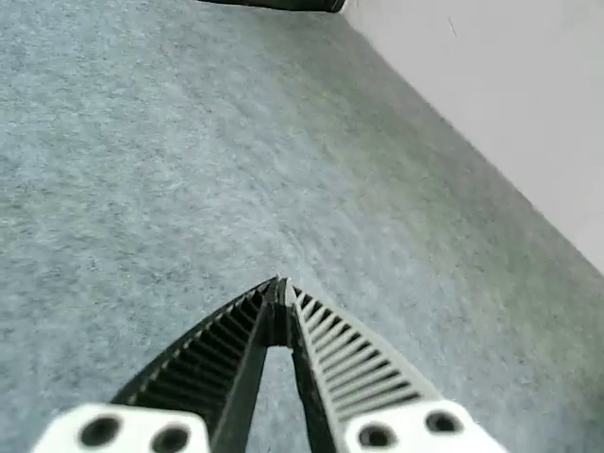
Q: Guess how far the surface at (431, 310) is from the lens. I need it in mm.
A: 268 mm
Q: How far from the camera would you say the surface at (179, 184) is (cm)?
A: 25 cm
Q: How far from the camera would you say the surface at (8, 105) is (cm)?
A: 24 cm
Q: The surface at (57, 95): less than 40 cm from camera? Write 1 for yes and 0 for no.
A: 1
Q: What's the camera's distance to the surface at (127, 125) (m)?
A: 0.26 m
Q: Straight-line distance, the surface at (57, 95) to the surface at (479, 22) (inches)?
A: 16 in
